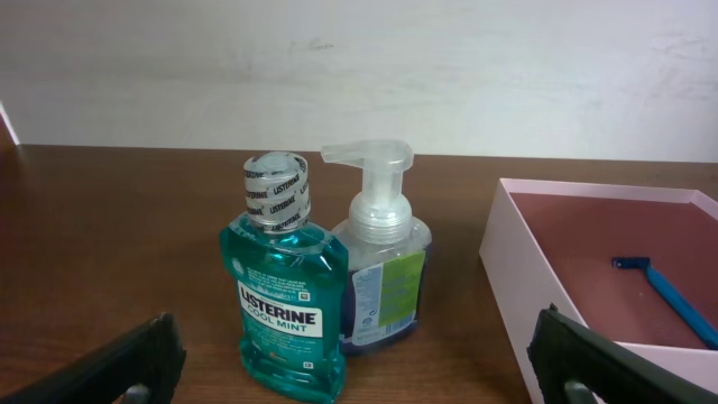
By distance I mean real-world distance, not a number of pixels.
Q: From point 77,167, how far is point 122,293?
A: 32.6 centimeters
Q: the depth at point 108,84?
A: 56.2 centimeters
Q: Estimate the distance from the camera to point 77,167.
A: 54.5 centimeters
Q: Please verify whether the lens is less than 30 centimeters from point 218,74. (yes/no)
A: no
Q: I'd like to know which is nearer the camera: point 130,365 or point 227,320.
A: point 130,365
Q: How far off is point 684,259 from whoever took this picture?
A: 35.5 centimeters
